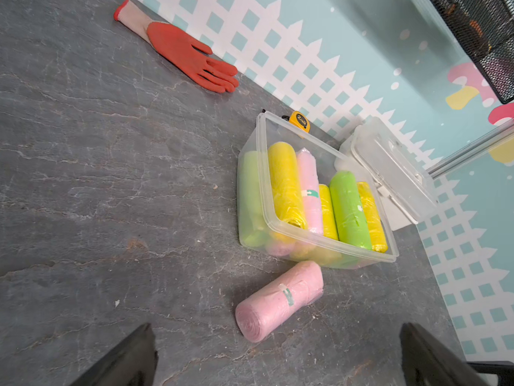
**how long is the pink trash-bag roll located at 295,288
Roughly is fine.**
0.14 metres

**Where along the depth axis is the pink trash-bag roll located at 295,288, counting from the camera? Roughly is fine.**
0.32 metres

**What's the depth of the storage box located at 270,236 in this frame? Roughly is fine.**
0.32 metres

